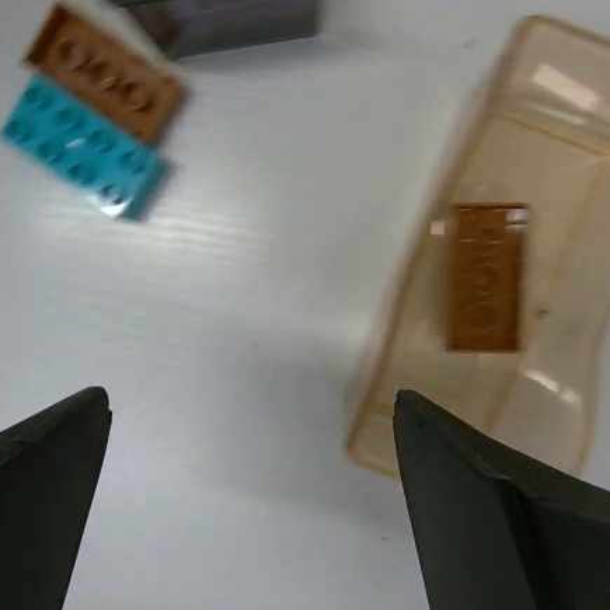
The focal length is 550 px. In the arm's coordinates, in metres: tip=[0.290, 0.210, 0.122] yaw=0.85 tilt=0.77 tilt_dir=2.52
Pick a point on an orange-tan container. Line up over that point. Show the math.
Orange-tan container: at (595, 183)
Where the gripper would land: (282, 346)
Offset right in the image: about 0.137 m
Offset up in the image: about 0.073 m
Image right, in the arm's axes = (cos(yaw), sin(yaw)) = (cos(0.85), sin(0.85)) = (0.660, 0.751)
Image up, in the arm's axes = (-sin(yaw), cos(yaw)) = (-0.751, 0.660)
Move = offset right * image right + offset up * image up = 0.137 * (0.660, 0.751) + 0.073 * (-0.751, 0.660) = (0.036, 0.151) m
Target = tip + move = (0.290, 0.210) + (0.036, 0.151) = (0.326, 0.361) m
Distance to move = sqrt(0.036^2 + 0.151^2) = 0.155 m
Lined up before moving (within 0.02 m)? 0.155 >= 0.02, so no
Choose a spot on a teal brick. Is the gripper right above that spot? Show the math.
Teal brick: at (83, 146)
Where the gripper would land: (282, 346)
Offset right in the image: about -0.082 m
Offset up in the image: about 0.088 m
Image right, in the arm's axes = (cos(yaw), sin(yaw)) = (cos(0.85), sin(0.85)) = (0.660, 0.751)
Image up, in the arm's axes = (-sin(yaw), cos(yaw)) = (-0.751, 0.660)
Move = offset right * image right + offset up * image up = -0.082 * (0.660, 0.751) + 0.088 * (-0.751, 0.660) = (-0.120, -0.004) m
Target = tip + move = (0.290, 0.210) + (-0.120, -0.004) = (0.170, 0.206) m
Distance to move = sqrt((-0.120)^2 + (-0.004)^2) = 0.120 m
Lined up (within 0.02 m)? 0.120 >= 0.02, so no
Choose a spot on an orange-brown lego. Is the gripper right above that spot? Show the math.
Orange-brown lego: at (490, 274)
Where the gripper would land: (282, 346)
Offset right in the image: about 0.089 m
Offset up in the image: about 0.033 m
Image right, in the arm's axes = (cos(yaw), sin(yaw)) = (cos(0.85), sin(0.85)) = (0.660, 0.751)
Image up, in the arm's axes = (-sin(yaw), cos(yaw)) = (-0.751, 0.660)
Move = offset right * image right + offset up * image up = 0.089 * (0.660, 0.751) + 0.033 * (-0.751, 0.660) = (0.034, 0.089) m
Target = tip + move = (0.290, 0.210) + (0.034, 0.089) = (0.324, 0.299) m
Distance to move = sqrt(0.034^2 + 0.089^2) = 0.095 m
Lined up (within 0.02 m)? 0.095 >= 0.02, so no
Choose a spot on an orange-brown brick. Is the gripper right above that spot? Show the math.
Orange-brown brick: at (105, 72)
Where the gripper would land: (282, 346)
Offset right in the image: about -0.076 m
Offset up in the image: about 0.121 m
Image right, in the arm's axes = (cos(yaw), sin(yaw)) = (cos(0.85), sin(0.85)) = (0.660, 0.751)
Image up, in the arm's axes = (-sin(yaw), cos(yaw)) = (-0.751, 0.660)
Move = offset right * image right + offset up * image up = -0.076 * (0.660, 0.751) + 0.121 * (-0.751, 0.660) = (-0.141, 0.023) m
Target = tip + move = (0.290, 0.210) + (-0.141, 0.023) = (0.149, 0.233) m
Distance to move = sqrt((-0.141)^2 + 0.023^2) = 0.143 m
Lined up (within 0.02 m)? 0.143 >= 0.02, so no
